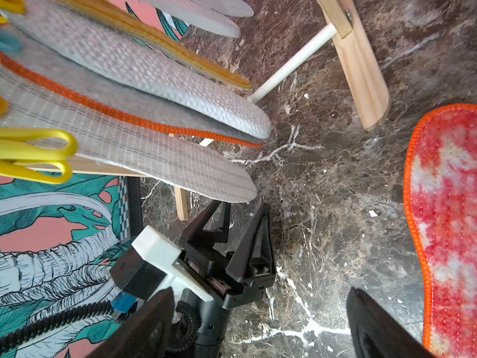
> Estimate the gripper-frame move that brings the fingertips to the mottled red insole. Measure in cm. Round it.
That's 17 cm right, 1 cm up and 7 cm forward.
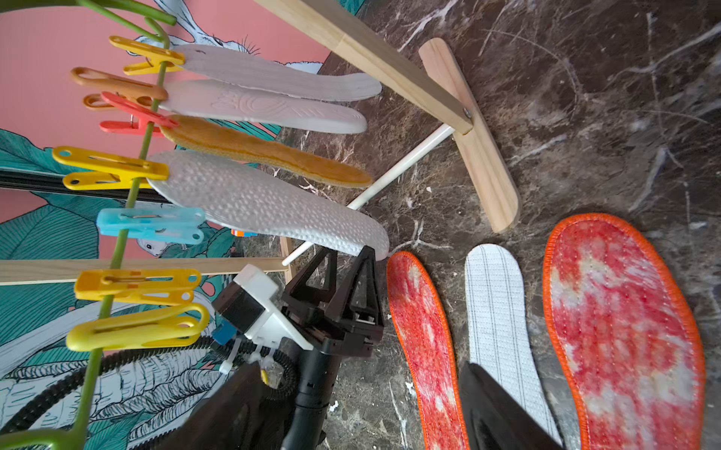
> Estimate the gripper-frame move that brings the fingertips to the yellow clip at (118, 169). Measure in cm. Round it.
That's 16 cm left, 5 cm up and 10 cm forward.
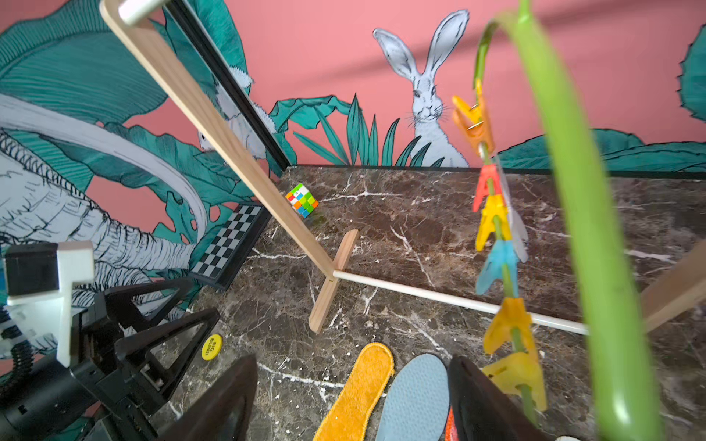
> Estimate the gripper-frame move that brings the fingertips to the blue-grey insole at (415, 409). Measure in cm. Round it.
That's 9 cm right, 29 cm down and 14 cm forward.
